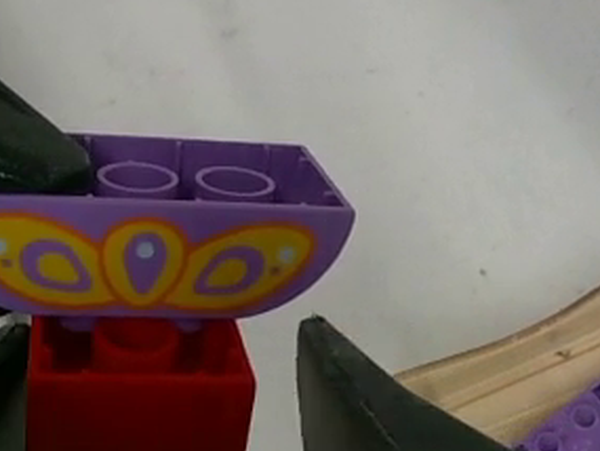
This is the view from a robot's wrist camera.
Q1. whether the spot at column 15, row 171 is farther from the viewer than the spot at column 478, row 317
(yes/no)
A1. No.

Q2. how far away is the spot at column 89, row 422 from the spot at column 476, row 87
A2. Around 29.4 cm, point to point.

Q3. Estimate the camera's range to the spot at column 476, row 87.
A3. Close to 37.6 cm.

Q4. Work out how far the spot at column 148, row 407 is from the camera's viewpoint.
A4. Its depth is about 11.8 cm.

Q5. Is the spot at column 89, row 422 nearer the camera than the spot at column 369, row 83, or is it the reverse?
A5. The spot at column 89, row 422 is nearer.

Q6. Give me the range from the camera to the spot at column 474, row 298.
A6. Roughly 35.6 cm.

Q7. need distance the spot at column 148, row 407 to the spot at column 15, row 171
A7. It comes to 3.9 cm.

